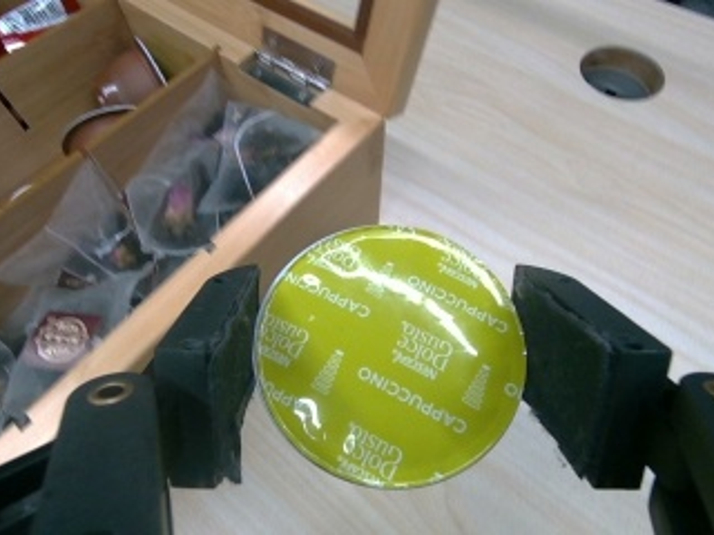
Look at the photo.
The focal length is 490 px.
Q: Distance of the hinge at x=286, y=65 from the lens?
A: Relative to the camera, the hinge at x=286, y=65 sits at a depth of 7.7 inches.
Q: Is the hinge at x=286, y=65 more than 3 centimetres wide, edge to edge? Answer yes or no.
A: No
